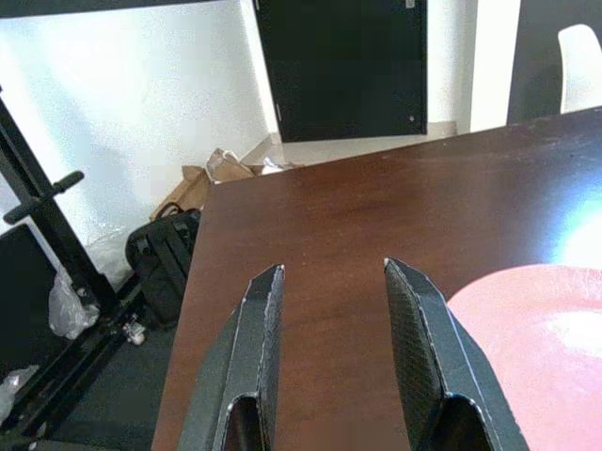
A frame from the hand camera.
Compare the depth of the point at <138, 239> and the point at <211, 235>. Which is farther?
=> point at <138, 239>
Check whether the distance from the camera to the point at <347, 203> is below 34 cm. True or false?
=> False.
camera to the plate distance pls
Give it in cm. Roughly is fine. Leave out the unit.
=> 26
